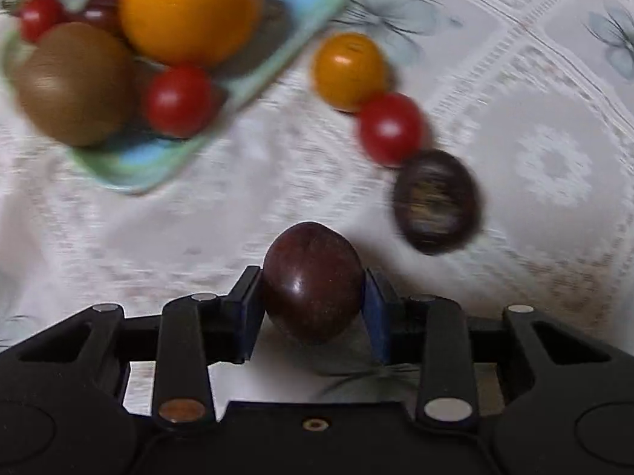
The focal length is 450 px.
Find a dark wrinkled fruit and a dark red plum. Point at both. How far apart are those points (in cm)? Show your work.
Dark wrinkled fruit: at (437, 202), depth: about 17.8 cm
Dark red plum: at (313, 281), depth: about 13.4 cm
Offset across the image: about 5.4 cm
Depth offset = 17.8 - 13.4 = 4.4 cm
Total distance = sqrt(offset across the image^2 + depth offset^2) = sqrt(5.4^2 + 4.4^2) = 7.0 cm
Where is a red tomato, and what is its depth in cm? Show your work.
Location: (392, 127)
Edge pixels: (362, 147), (419, 108)
Span in pixels = sqrt((419 - 362)^2 + (147 - 108)^2) = 69 px
True span: about 3.1 cm
Depth = focal length * true span / span in pixels = 450 * 3.1 / 69 = 20.2 cm
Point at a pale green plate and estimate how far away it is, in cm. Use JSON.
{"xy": [313, 2], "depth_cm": 25.1}
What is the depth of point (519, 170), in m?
0.21
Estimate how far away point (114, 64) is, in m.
0.18
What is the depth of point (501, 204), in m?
0.20
